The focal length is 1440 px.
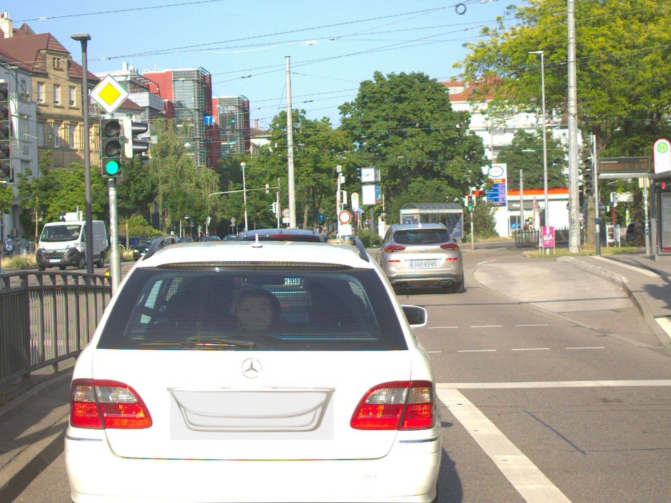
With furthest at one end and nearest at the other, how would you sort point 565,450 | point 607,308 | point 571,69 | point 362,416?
point 571,69 > point 607,308 > point 565,450 > point 362,416

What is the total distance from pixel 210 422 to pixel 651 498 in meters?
3.37

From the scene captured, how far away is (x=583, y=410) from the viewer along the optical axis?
1221 centimetres

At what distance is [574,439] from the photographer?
34.8 feet

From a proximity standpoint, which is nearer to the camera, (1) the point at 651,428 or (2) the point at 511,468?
(2) the point at 511,468

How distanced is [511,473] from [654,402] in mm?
3930

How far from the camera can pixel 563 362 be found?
54.3 feet

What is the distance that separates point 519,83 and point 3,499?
60.5 metres

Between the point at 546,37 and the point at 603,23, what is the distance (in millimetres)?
4627

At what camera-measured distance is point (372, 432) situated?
5.99 m

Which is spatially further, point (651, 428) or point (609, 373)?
point (609, 373)

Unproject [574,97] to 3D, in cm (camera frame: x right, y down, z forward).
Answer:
(1156, -741, 6965)

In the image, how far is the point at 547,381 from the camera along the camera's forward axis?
14588 mm

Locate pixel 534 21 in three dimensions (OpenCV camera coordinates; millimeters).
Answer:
(9945, -11402, 71757)

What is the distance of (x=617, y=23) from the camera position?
6760 centimetres

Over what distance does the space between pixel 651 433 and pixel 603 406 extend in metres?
1.49

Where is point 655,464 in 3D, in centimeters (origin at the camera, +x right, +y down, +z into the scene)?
(209, 138, 942)

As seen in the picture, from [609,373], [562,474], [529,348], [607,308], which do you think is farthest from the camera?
[607,308]

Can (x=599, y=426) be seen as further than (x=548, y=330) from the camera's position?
No

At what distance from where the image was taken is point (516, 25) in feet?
222

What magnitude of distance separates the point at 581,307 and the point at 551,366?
9.87m

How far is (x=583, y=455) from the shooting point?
9859 millimetres

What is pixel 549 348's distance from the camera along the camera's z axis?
60.4ft
